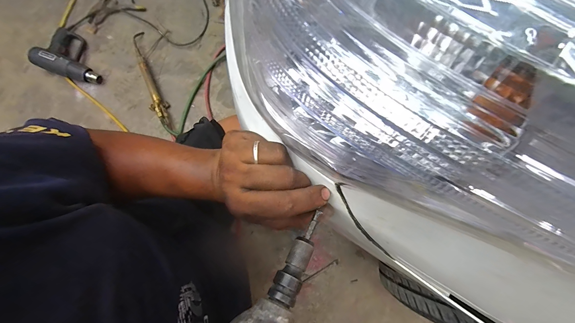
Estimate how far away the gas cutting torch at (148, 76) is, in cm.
92.3
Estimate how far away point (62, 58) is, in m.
0.875
